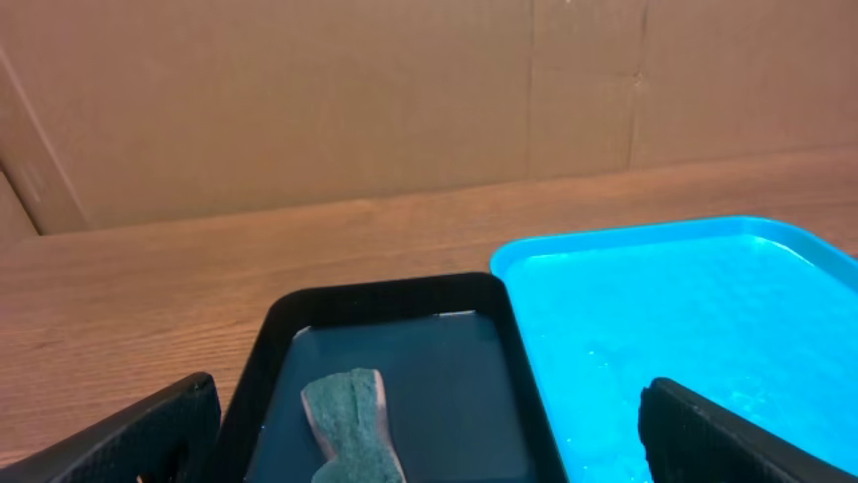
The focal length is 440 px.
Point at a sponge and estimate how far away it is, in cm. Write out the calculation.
Position in the image: (341, 397)
Edges: (314, 433), (387, 425)
Size in pixels = √((387 − 314)² + (433 − 425)²) = 73 px
True size ≈ 4.5 cm
Distance from the camera = focal length × true size / size in pixels = 440 × 4.5 / 73 = 27.1 cm
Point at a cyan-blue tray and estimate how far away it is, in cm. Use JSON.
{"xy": [704, 302], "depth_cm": 36.1}
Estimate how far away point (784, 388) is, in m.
0.281
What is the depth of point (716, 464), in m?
0.072
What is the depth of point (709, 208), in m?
0.506
